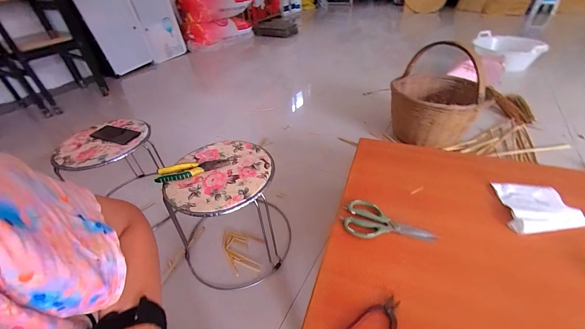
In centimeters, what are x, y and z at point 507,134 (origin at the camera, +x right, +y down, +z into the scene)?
(103.7, -14.4, 121.7)

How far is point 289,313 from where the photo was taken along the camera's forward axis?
0.684 metres

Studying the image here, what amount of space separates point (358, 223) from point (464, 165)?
1.346ft

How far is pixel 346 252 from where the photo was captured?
550mm

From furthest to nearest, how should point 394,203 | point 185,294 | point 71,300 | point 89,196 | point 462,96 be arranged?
point 462,96 → point 185,294 → point 394,203 → point 89,196 → point 71,300

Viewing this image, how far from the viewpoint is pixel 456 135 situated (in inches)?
43.66

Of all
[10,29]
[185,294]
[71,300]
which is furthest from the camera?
[10,29]

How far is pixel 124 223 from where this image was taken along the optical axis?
1.074 feet

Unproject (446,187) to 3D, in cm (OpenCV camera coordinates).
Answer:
(42.3, 6.3, 69.2)

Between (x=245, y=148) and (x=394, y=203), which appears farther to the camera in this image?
(x=245, y=148)

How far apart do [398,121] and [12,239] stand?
51.52 inches

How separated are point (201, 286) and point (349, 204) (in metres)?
0.500

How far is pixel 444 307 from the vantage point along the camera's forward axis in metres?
0.455

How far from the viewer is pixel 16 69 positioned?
1.483 meters

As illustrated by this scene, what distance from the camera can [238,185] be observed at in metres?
0.631

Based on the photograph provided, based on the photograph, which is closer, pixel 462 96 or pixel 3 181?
pixel 3 181

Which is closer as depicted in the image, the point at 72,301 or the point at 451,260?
the point at 72,301

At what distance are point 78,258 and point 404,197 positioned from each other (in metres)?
0.664

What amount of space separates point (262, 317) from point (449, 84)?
1356 millimetres

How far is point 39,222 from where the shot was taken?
0.202 m

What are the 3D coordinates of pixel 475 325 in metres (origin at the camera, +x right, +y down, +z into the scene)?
(0.313, 0.275, 0.431)

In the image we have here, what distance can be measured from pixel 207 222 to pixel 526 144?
1.482m

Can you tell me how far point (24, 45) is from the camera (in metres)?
1.877
